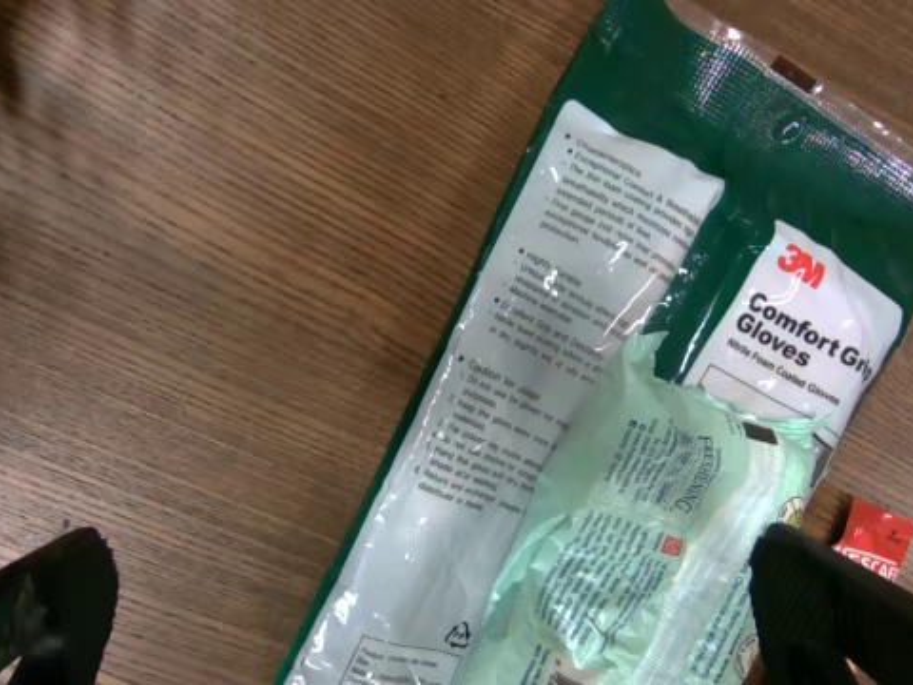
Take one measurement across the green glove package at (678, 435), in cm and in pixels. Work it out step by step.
Physical span ≈ 10.8 cm
Edges: (448, 325), (805, 496)
Apparent span = √((805 − 448)² + (496 − 325)²) = 396 px
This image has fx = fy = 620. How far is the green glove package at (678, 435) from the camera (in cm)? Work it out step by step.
Distance = focal length × physical span / apparent span = 620 × 10.8 / 396 = 16.9 cm
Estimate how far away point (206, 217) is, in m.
0.169
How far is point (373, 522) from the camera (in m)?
0.183
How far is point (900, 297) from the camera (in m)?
0.195
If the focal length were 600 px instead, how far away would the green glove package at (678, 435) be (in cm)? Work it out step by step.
Distance = focal length × physical span / apparent span = 600 × 10.8 / 396 = 16.4 cm
